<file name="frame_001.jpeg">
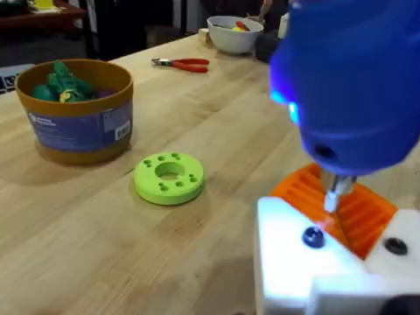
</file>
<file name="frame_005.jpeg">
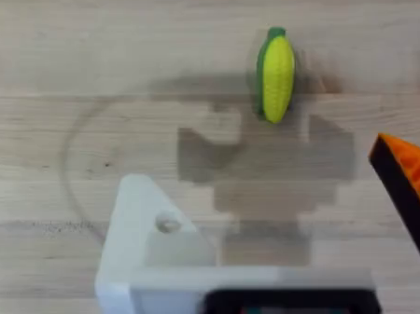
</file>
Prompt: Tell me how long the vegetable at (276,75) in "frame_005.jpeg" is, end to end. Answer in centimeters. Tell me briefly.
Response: 9.6 cm, roughly.

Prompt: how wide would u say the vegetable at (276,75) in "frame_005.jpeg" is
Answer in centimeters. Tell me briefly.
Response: Around 3.9 cm across.

